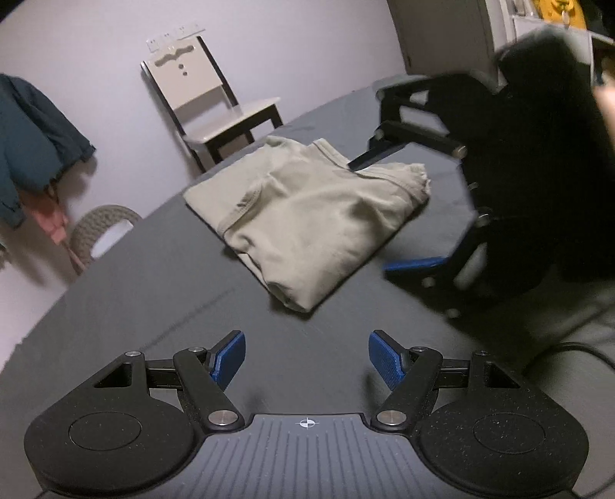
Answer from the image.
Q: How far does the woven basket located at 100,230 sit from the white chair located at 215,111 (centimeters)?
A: Roughly 91.6 cm.
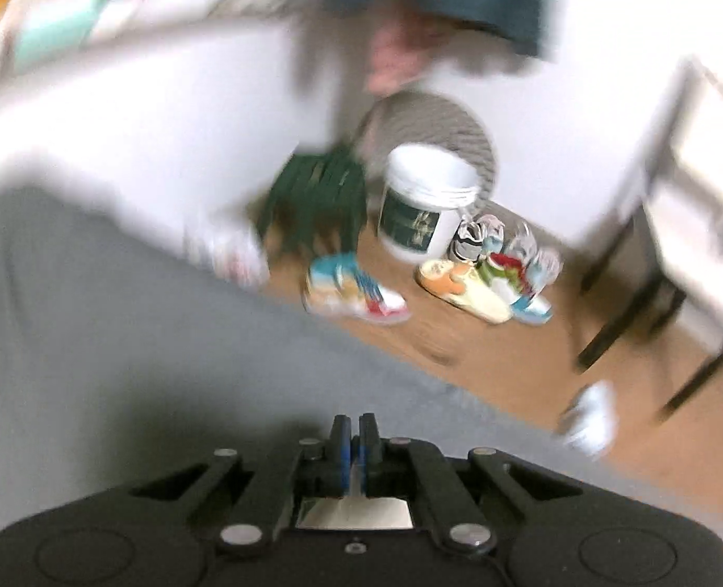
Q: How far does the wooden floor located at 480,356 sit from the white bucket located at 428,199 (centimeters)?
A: Roughly 38.8 cm.
